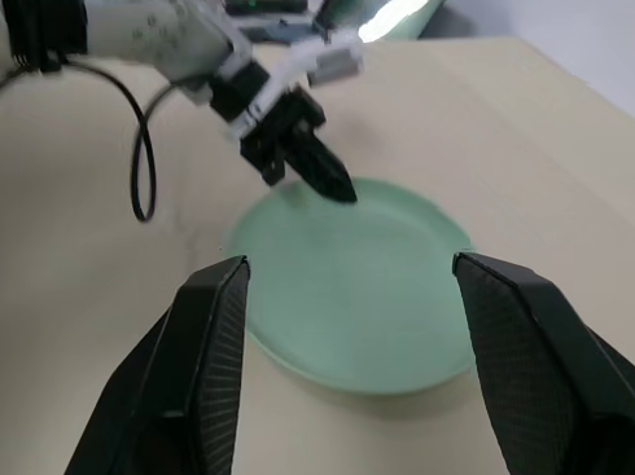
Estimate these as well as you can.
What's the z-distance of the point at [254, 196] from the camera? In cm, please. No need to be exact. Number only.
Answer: 43
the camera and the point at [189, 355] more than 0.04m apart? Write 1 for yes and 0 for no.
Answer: 1
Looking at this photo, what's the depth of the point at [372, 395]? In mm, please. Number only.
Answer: 312
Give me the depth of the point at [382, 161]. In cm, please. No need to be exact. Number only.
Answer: 49
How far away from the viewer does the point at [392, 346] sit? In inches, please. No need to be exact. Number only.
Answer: 13
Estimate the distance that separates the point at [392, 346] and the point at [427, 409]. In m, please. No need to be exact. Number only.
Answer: 0.05
